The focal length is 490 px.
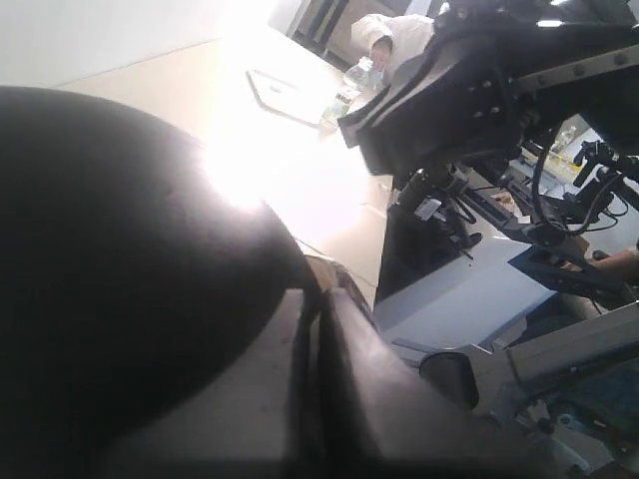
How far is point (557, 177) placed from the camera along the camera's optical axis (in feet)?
8.36

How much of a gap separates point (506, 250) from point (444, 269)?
0.17 m

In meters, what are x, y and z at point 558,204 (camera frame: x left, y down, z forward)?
(-0.778, -0.041, 1.597)

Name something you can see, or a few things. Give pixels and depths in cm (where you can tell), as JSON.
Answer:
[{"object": "grey-blue desk", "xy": [469, 300], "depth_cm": 133.0}, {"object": "clear bottle", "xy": [349, 89]}, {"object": "flat tray", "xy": [282, 92], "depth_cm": 143.9}]

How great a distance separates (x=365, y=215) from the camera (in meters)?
1.09

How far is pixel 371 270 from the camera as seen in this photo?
3.026 ft

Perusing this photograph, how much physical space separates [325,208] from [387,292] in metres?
0.48

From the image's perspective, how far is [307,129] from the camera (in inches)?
51.73

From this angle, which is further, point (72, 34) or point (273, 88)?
point (273, 88)

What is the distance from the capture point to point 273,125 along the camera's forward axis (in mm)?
1228

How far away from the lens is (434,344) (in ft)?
4.59

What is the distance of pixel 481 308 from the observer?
1.34 meters

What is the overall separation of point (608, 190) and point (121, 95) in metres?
1.47

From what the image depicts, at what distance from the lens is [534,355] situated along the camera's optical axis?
511 mm

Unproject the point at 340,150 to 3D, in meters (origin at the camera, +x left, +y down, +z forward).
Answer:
(-0.063, -0.178, 1.308)

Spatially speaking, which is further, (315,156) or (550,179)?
(550,179)

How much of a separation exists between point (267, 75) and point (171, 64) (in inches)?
13.59

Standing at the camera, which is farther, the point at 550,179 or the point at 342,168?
the point at 550,179
